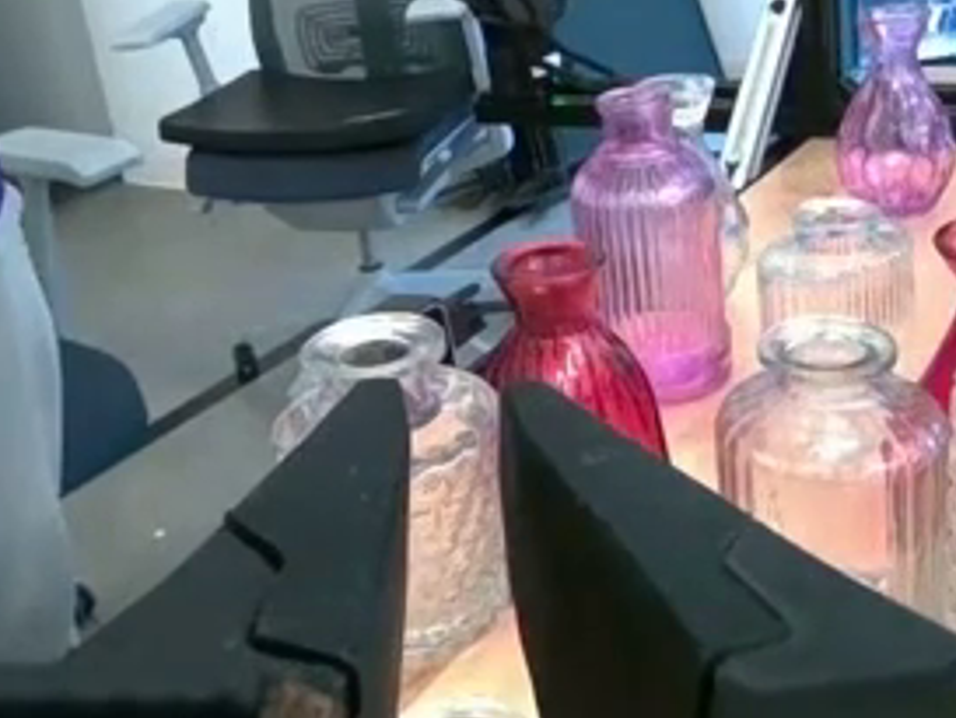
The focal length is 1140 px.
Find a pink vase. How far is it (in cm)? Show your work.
Location: (649, 208)
Edges: (617, 93), (693, 396)
Apparent span = √((693 − 617)² + (396 − 93)²) = 312 px
Physical span ≈ 13.1 cm
Distance from the camera = focal length × physical span ÷ apparent span = 1140 × 13.1 ÷ 312 = 47.9 cm
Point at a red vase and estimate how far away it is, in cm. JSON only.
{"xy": [562, 351], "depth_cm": 36.5}
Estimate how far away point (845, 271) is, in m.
0.423
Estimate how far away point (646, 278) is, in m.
0.467
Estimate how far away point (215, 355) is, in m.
2.708
